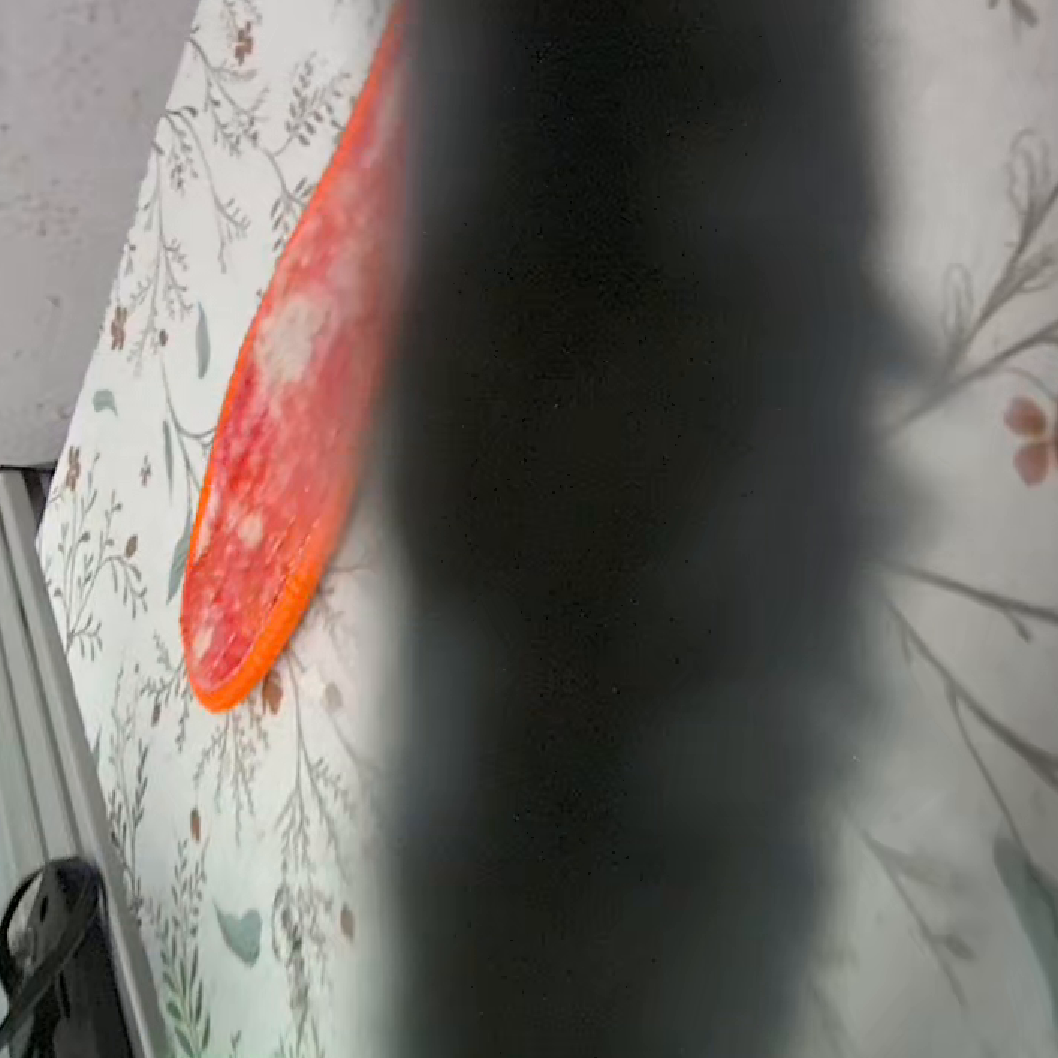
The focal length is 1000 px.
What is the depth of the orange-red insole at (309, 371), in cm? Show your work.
True size ≈ 16.7 cm
Edges: (213, 709), (394, 75)
Apparent size = √((394 - 213)² + (709 - 75)²) = 659 px
Distance from the camera = focal length · true size / apparent size = 1000 · 16.7 / 659 = 25.3 cm
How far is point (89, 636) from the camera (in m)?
0.39
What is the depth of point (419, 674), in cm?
22.1
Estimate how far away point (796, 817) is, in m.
0.15
